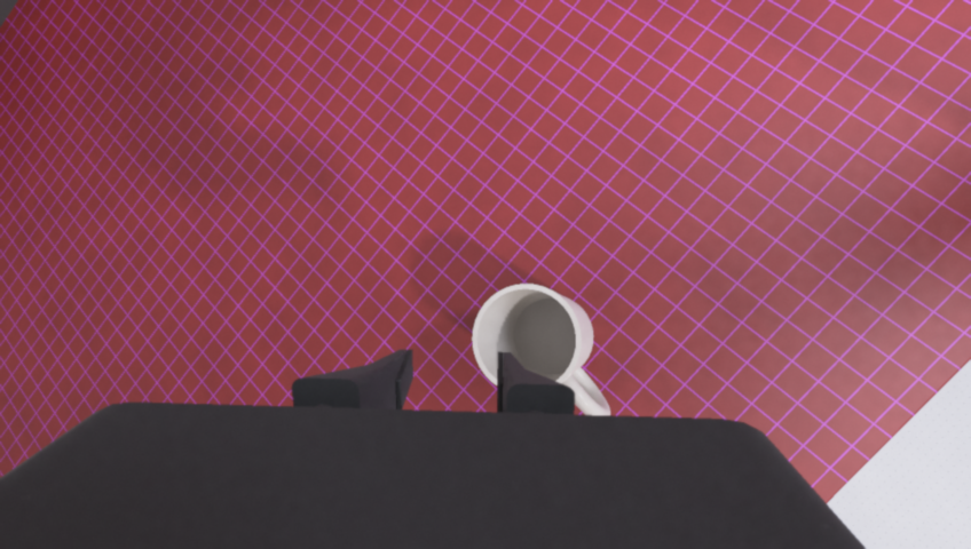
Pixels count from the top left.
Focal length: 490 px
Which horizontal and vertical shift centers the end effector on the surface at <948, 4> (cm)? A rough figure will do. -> right 33 cm, up 15 cm
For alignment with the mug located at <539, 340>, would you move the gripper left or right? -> right
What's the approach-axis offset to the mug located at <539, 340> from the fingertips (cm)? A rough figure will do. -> 24 cm
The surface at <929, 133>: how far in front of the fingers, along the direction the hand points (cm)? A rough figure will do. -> 24 cm
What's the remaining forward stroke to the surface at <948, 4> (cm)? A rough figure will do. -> 27 cm
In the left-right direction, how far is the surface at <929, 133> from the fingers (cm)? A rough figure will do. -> right 31 cm
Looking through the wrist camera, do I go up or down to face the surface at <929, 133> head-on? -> up
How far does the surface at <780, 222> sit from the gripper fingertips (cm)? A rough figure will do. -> 32 cm
